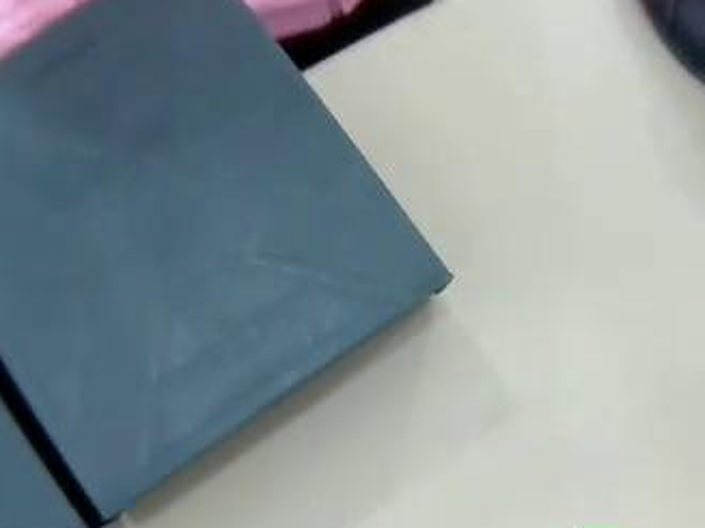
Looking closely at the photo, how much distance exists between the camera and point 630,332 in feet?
1.42

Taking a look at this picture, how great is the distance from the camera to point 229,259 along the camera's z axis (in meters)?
0.39

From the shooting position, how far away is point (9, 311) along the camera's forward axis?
0.38 m

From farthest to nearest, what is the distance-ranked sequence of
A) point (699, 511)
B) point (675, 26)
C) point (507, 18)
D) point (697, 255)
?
point (507, 18)
point (675, 26)
point (697, 255)
point (699, 511)

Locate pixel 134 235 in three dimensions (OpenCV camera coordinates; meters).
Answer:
(-0.112, -0.016, 0.393)

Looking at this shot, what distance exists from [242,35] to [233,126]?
55mm

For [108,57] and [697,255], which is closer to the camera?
[108,57]

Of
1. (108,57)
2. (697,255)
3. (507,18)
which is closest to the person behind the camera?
(108,57)

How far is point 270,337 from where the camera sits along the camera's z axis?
0.38 m

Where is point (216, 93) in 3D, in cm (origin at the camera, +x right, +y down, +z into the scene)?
(-7.3, -9.3, 41.2)

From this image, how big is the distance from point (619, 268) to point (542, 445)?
11.9cm

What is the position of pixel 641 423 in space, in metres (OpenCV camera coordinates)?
(0.162, 0.087, 0.411)

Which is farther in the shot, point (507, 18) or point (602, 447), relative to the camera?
point (507, 18)

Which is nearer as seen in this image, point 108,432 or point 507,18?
point 108,432

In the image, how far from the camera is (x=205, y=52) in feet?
1.37

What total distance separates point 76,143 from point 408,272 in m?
0.19

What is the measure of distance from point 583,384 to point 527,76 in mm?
216

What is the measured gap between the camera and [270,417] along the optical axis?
1.426ft

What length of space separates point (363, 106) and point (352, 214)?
143mm

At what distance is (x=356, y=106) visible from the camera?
0.52 meters

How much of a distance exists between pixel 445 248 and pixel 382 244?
3.23 inches

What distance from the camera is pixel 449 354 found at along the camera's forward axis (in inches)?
17.31

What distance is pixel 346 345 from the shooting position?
381mm
